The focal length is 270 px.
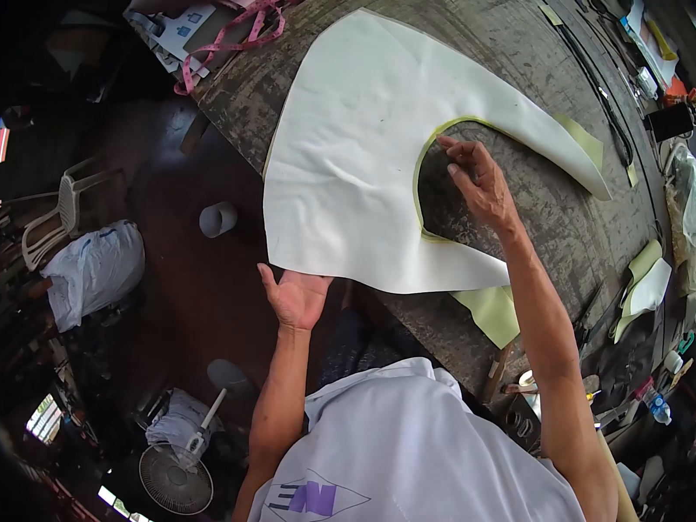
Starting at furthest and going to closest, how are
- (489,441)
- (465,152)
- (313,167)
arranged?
(313,167) → (465,152) → (489,441)

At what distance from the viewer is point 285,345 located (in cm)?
40.8

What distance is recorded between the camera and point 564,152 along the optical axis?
29.9 centimetres

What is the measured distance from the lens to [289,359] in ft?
1.311

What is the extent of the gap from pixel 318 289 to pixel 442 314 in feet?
0.744

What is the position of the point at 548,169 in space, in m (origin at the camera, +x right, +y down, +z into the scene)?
(0.336, -0.165, 0.343)

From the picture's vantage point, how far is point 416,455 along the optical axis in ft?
0.725

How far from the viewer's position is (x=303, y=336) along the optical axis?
42.2 centimetres

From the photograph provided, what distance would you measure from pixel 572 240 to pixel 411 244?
1.095 feet

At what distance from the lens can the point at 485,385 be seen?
19.46 inches

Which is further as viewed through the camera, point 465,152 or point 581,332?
point 581,332

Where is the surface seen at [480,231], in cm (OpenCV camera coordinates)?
(21.7, -5.2, 40.3)

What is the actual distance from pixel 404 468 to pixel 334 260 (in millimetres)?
311

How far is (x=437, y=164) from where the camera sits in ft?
1.229

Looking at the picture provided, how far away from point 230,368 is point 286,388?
1870 mm

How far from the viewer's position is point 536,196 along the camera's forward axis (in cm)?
36.5

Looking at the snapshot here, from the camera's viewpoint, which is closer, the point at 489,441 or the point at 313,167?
the point at 489,441

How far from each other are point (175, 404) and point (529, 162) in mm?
2509

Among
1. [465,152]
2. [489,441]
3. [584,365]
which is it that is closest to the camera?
[489,441]

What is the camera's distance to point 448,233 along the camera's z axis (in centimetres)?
41.3

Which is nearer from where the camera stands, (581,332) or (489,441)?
(489,441)

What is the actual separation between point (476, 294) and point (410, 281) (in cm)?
12.7

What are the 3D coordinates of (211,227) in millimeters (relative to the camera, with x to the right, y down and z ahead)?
(-642, -160, 1131)
